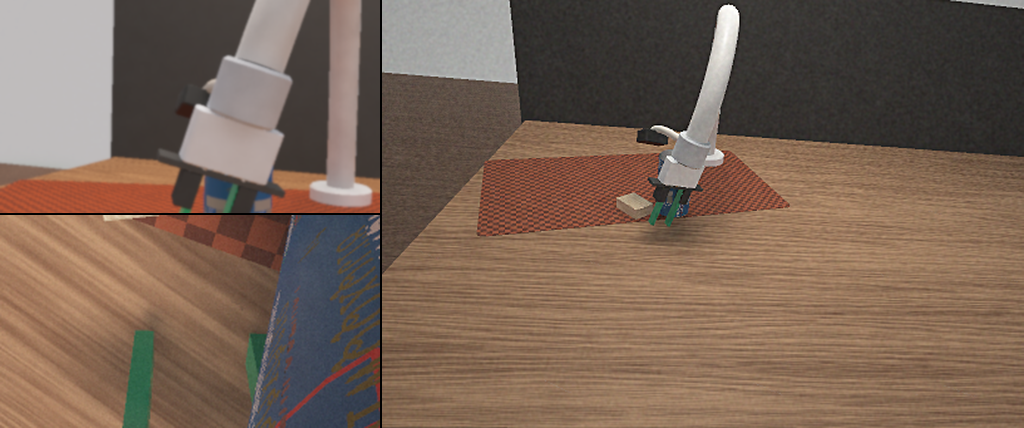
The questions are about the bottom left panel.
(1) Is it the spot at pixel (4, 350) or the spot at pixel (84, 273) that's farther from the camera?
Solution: spot at pixel (4, 350)
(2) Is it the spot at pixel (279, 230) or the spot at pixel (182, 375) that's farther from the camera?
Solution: spot at pixel (182, 375)
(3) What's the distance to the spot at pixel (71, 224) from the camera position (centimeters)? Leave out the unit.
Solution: 15.2
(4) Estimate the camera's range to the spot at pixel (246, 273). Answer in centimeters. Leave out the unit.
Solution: 14.5
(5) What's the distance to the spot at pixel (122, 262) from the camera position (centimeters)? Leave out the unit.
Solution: 15.4
